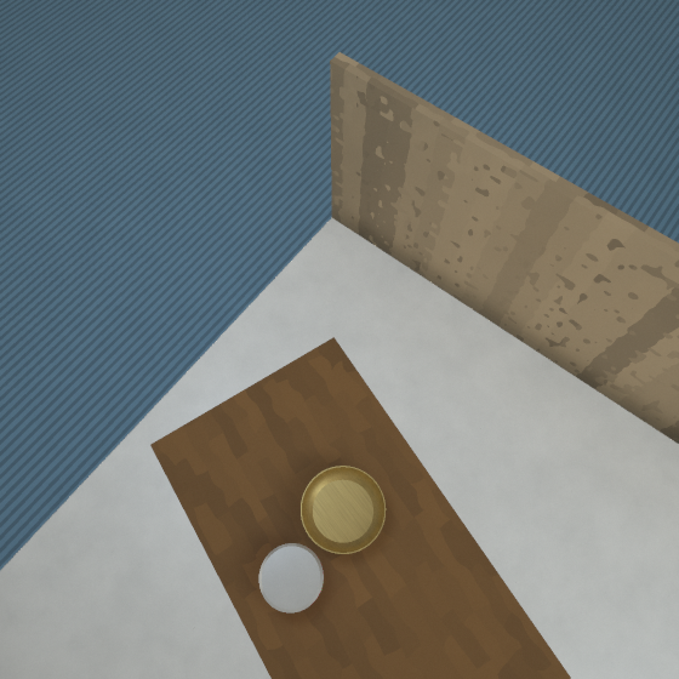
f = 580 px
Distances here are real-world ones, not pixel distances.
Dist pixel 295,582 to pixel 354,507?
5.1 in
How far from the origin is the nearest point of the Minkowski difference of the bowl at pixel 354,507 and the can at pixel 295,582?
0.4 in
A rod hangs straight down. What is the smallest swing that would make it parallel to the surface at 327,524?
90°
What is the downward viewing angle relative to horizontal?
67°
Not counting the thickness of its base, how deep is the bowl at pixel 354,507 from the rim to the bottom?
0.9 in
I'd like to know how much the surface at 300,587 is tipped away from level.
0°
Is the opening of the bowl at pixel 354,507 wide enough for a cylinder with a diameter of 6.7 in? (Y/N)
N
